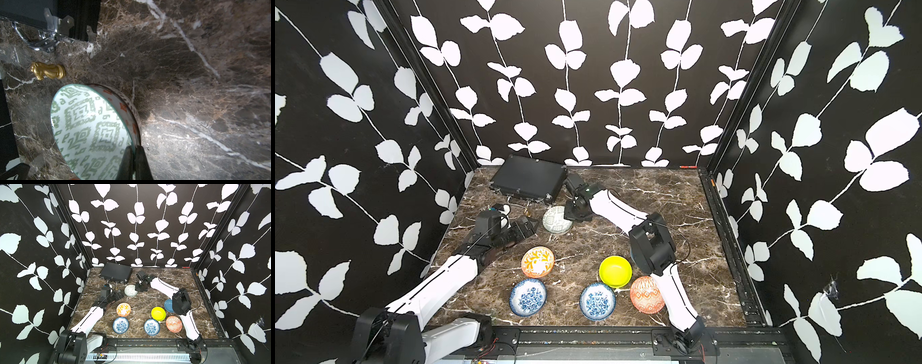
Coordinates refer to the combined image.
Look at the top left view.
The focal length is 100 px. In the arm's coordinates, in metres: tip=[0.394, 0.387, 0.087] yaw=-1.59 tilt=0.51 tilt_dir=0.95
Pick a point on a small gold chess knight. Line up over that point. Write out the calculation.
Small gold chess knight: pixel (47, 72)
Going straight down, the gripper lands at: (152, 119)
Offset right in the picture ≈ -0.190 m
Offset up in the picture ≈ 0.066 m
Picture right, in the arm's axes = (cos(yaw), sin(yaw)) = (cos(-1.59), sin(-1.59)) = (-0.019, -1.000)
Picture up, in the arm's axes = (-sin(yaw), cos(yaw)) = (1.000, -0.019)
Move = offset right × picture right + offset up × picture up = -0.190 × (-0.019, -1.000) + 0.066 × (1.000, -0.019) = (0.070, 0.189) m
Goal = tip + move = (0.394, 0.387) + (0.070, 0.189) = (0.464, 0.576) m
Length of the move = √(0.070² + 0.189²) = 0.202 m
Lined up before moving (within 0.02 m)? 0.202 ≥ 0.02, so no
